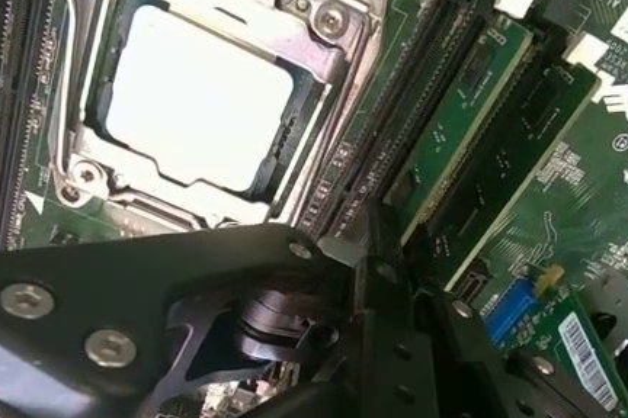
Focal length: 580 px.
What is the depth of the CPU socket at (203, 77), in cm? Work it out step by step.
True size ≈ 7.6 cm
Opposite edges: (72, 58), (356, 101)
Apparent size = √((356 − 72)² + (101 − 58)²) = 287 px
Distance from the camera = focal length × true size ÷ apparent size = 580 × 7.6 ÷ 287 = 15.4 cm
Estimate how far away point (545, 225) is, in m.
0.177
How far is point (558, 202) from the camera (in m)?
0.172
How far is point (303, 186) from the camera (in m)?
0.169
